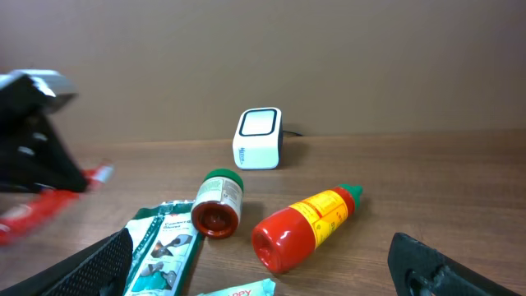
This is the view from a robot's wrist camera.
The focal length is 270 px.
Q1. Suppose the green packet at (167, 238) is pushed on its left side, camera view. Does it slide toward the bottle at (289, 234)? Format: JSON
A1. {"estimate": "yes"}

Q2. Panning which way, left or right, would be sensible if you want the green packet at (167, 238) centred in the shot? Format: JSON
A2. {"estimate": "left"}

